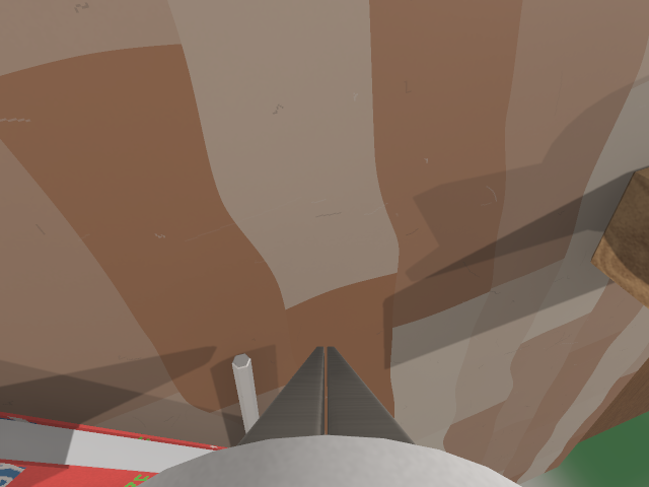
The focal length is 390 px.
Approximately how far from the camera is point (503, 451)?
0.995 feet

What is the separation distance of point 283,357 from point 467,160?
0.276 feet

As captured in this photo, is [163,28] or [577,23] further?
[577,23]

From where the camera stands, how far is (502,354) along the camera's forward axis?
0.185 metres

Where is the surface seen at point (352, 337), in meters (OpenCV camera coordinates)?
(0.010, 0.033, 0.135)

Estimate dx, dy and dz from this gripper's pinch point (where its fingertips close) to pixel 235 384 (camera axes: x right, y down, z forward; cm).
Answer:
(-3.0, 1.8, 2.7)

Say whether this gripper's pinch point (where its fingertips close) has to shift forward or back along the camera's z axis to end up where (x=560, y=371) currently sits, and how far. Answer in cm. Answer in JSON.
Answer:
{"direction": "forward", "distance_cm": 12.5}

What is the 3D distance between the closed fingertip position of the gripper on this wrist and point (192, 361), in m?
0.042

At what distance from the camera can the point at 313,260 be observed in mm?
106

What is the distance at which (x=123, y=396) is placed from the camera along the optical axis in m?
0.116

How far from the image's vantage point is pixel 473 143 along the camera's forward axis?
9.8cm

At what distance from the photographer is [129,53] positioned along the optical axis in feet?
0.206

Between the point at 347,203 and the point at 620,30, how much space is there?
76 millimetres

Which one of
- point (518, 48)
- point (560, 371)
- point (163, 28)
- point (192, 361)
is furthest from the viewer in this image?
point (560, 371)

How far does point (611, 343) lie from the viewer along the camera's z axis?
0.226 metres

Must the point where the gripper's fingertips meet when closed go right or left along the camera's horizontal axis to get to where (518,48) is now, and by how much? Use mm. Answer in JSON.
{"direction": "right", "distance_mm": 43}

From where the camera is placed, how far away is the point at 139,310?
0.319 feet

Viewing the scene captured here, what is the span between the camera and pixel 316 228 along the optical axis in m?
0.099

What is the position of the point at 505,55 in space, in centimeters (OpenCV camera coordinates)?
(4.0, -4.2, 8.5)

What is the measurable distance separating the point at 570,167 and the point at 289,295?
3.63 inches

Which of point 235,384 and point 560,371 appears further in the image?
point 560,371

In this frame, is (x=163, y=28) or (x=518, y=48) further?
(x=518, y=48)

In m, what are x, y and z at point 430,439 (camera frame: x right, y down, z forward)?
(0.063, 0.117, 0.230)

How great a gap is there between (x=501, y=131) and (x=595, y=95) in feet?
0.092

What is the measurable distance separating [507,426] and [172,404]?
0.767ft

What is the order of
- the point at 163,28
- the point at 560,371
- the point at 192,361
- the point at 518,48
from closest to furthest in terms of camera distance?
the point at 163,28
the point at 518,48
the point at 192,361
the point at 560,371

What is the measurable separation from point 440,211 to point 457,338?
0.243 ft
